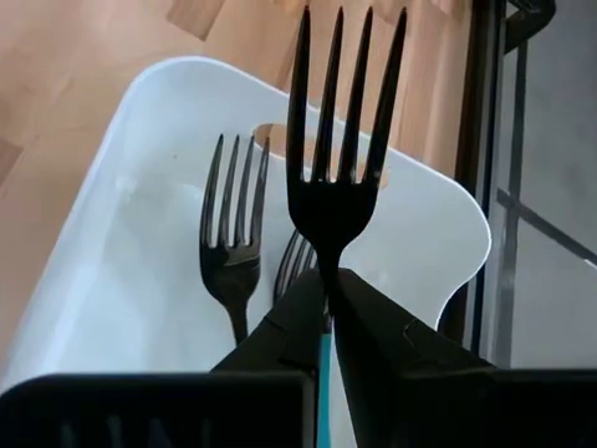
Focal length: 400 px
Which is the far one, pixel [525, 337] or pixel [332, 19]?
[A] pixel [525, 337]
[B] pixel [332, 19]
[A] pixel [525, 337]
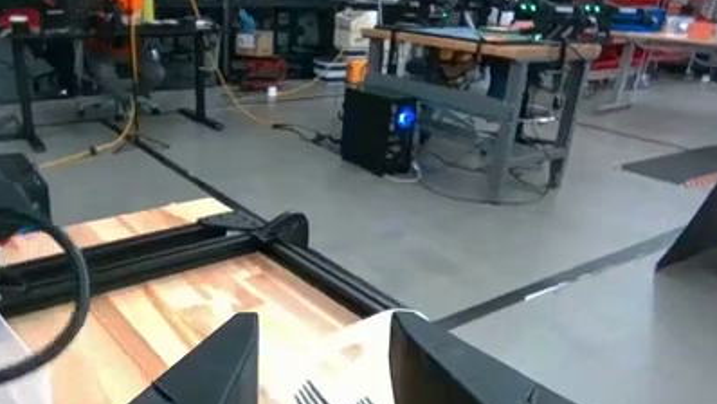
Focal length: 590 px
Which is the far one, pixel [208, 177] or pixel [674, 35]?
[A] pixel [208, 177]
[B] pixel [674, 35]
[B] pixel [674, 35]
